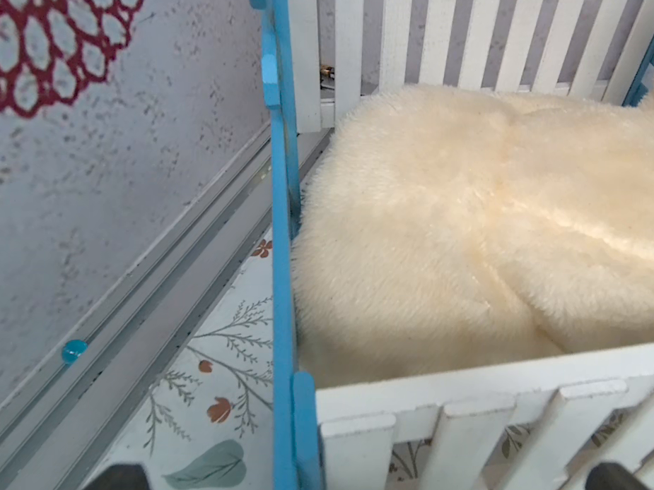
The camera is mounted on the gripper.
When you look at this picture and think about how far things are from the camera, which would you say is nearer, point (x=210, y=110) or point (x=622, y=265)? point (x=622, y=265)
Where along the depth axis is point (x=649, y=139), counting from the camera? approximately 177mm
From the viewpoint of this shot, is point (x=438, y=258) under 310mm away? yes
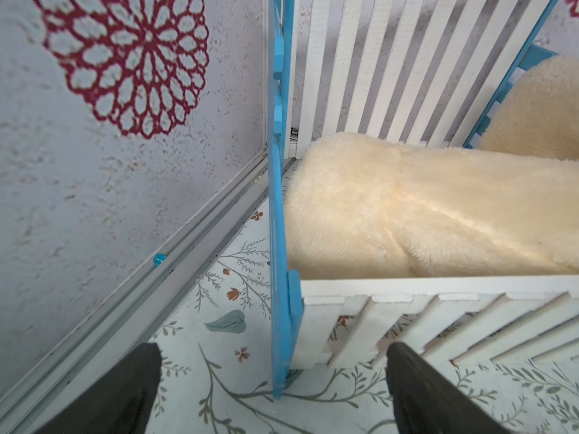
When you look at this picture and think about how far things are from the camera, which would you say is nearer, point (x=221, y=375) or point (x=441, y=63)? point (x=221, y=375)
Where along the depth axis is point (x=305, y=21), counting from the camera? approximately 267mm
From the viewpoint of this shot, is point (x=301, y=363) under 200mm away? yes
